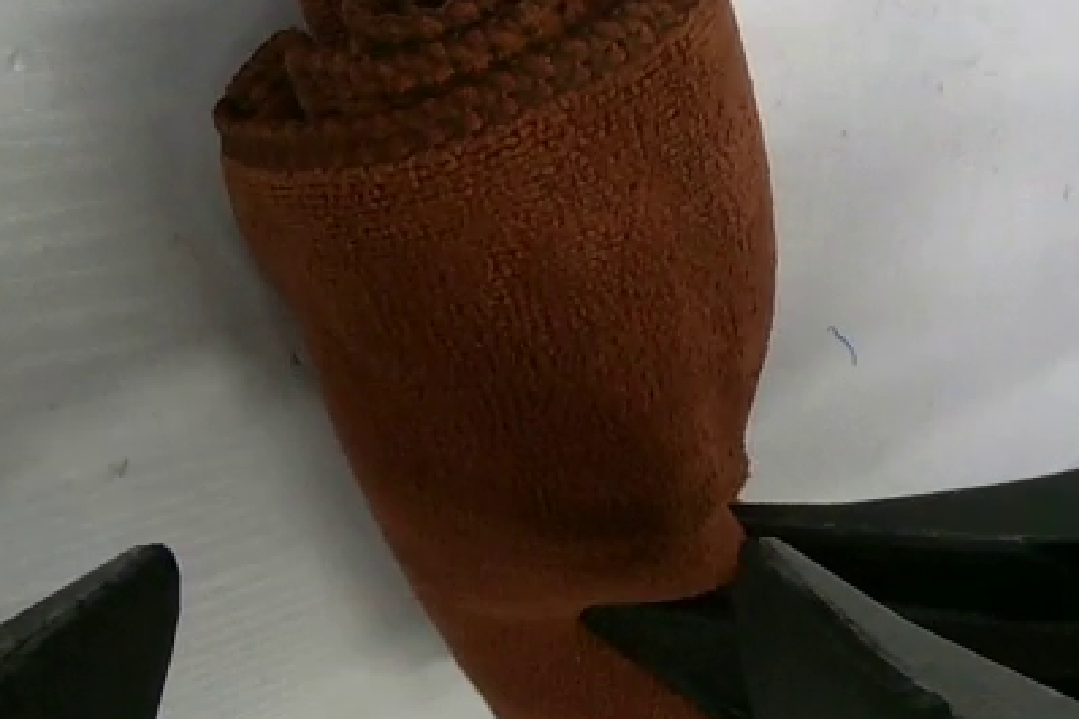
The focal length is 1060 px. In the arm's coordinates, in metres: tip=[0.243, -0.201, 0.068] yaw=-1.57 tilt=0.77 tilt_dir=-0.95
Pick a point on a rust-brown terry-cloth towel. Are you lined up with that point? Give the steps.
Rust-brown terry-cloth towel: pixel (494, 172)
Where the gripper would land if it went straight down: (377, 492)
Error right in the image ≈ 0.004 m
Error up in the image ≈ 0.054 m
Image right, in the arm's axes = (cos(yaw), sin(yaw)) = (cos(-1.57), sin(-1.57)) = (0.001, -1.000)
Image up, in the arm's axes = (-sin(yaw), cos(yaw)) = (1.000, 0.001)
Move = error right × image right + error up × image up = 0.004 × (0.001, -1.000) + 0.054 × (1.000, 0.001) = (0.054, -0.004) m
Goal = tip + move = (0.243, -0.201) + (0.054, -0.004) = (0.297, -0.205) m
Distance to move = √(0.054² + (-0.004)²) = 0.054 m
Lined up (within 0.02 m)? 0.054 ≥ 0.02, so no
